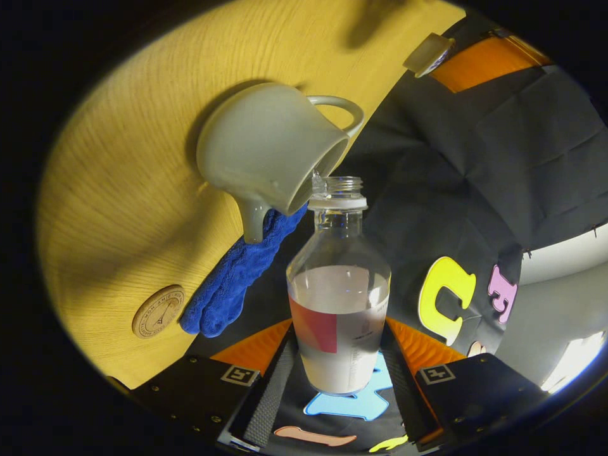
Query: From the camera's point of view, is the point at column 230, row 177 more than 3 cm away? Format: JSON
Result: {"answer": true}
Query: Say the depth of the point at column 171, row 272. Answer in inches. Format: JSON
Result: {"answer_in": 5.2}
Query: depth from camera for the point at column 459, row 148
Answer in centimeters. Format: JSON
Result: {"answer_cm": 46.4}
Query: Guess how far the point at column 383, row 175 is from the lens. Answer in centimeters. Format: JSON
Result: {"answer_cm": 51.4}
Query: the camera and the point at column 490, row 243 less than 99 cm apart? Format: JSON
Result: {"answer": true}
